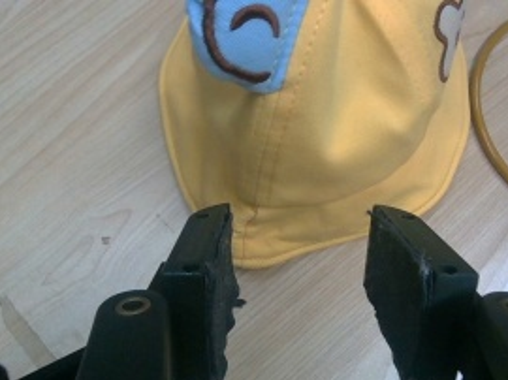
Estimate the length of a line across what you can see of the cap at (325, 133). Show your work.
Physical span ≈ 17.4 cm
Endpoints: (164, 133), (467, 133)
Span in the image = 467 - 164 = 303 px
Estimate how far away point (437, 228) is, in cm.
22.7
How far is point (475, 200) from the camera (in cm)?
23.1
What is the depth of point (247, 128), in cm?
15.7
